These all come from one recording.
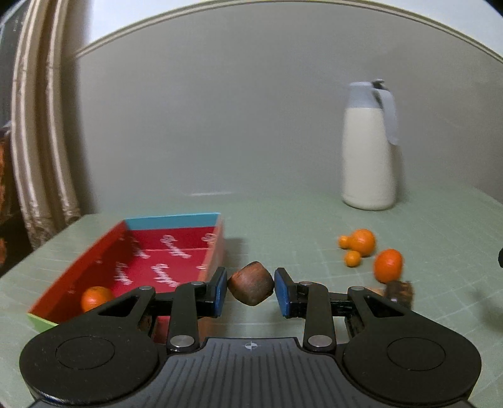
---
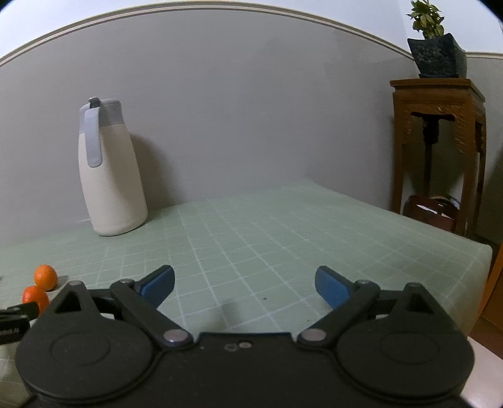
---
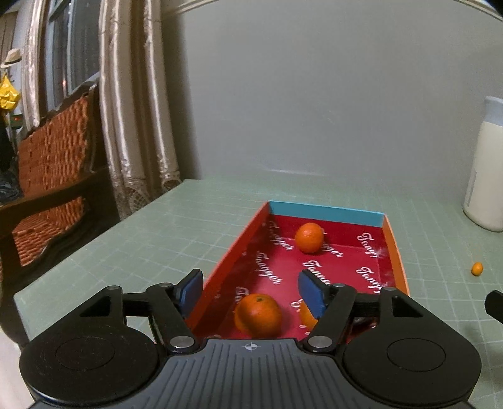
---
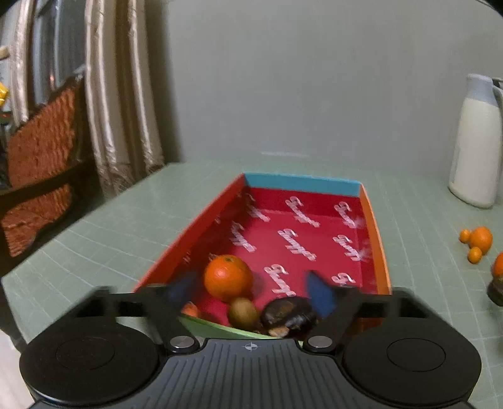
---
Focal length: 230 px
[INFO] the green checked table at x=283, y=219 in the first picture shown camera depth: 45.0 centimetres.
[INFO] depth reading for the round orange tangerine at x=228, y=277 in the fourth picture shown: 18.9 centimetres.
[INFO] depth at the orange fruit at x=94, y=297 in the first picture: 19.6 centimetres.
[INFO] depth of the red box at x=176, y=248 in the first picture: 36.0 centimetres.
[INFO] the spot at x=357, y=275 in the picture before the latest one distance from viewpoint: 26.0 centimetres.
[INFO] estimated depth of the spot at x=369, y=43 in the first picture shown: 42.4 centimetres.
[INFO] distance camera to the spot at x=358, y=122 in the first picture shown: 40.1 centimetres.
